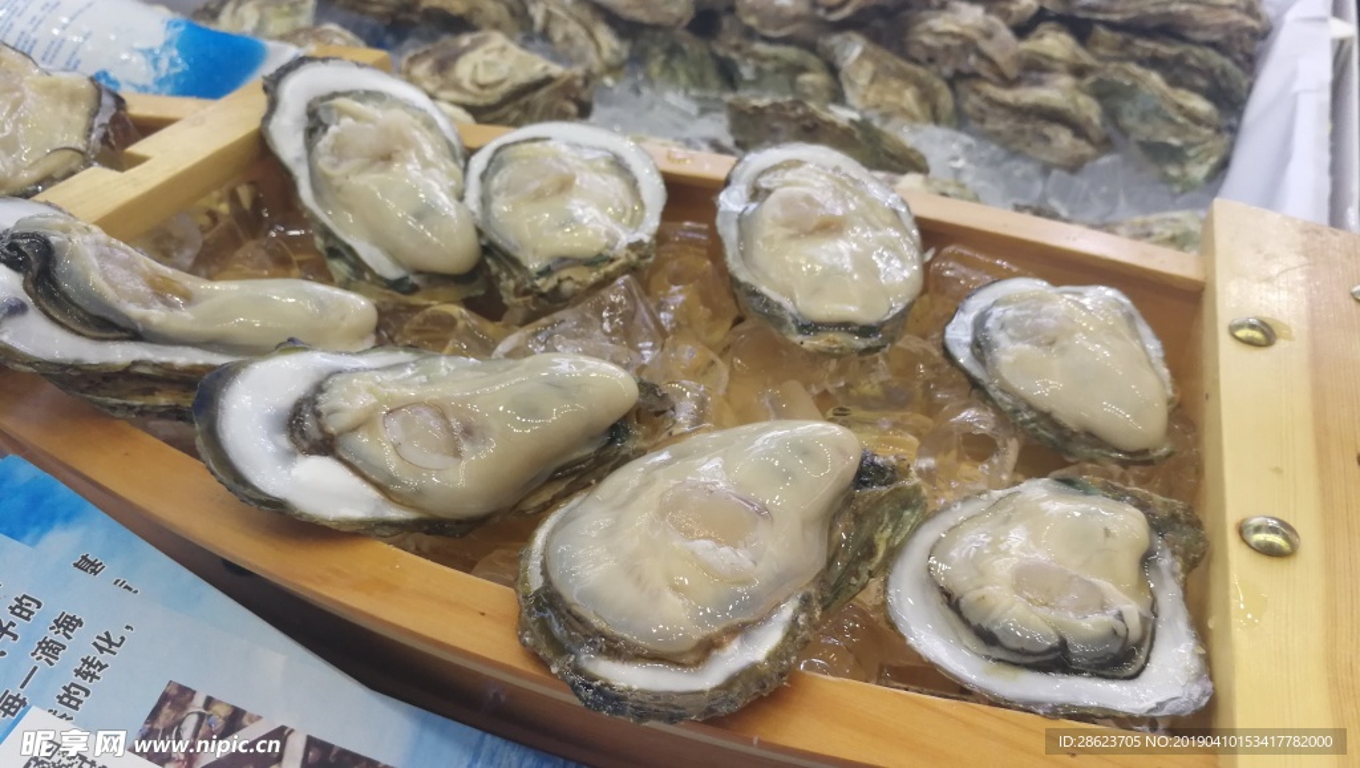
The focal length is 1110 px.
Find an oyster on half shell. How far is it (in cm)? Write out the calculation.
Position in the image: (413, 433)
Edges: (202, 437), (663, 408)
Apparent size = √((663 - 202)² + (437 - 408)²) = 462 px
Physical size ≈ 12.5 cm
Depth = focal length × physical size / apparent size = 1110 × 12.5 / 462 = 30.0 cm
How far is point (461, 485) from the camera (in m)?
0.29
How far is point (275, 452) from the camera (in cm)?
29.0
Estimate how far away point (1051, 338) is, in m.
0.34
